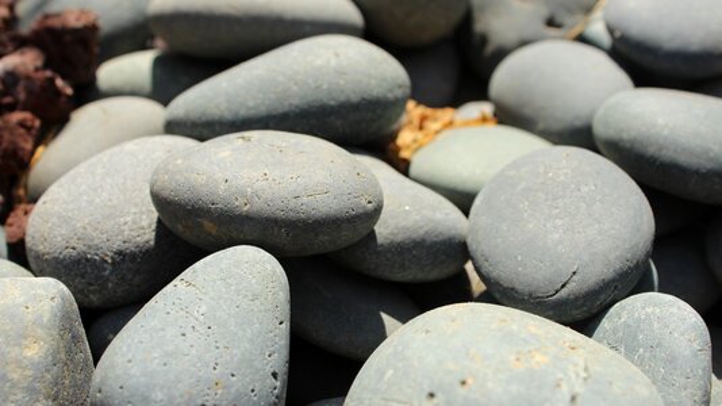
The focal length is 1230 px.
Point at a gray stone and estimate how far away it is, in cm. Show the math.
Location: (299, 92)
Endpoints: (169, 108), (407, 81)
Span in the image = √((407 - 169)² + (108 - 81)²) = 240 px
Actual span ≈ 8.0 cm
Depth = focal length × actual span / span in the image = 1230 × 8.0 / 240 = 41.0 cm
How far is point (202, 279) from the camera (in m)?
0.341
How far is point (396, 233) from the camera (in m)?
0.377
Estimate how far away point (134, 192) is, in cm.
38.3
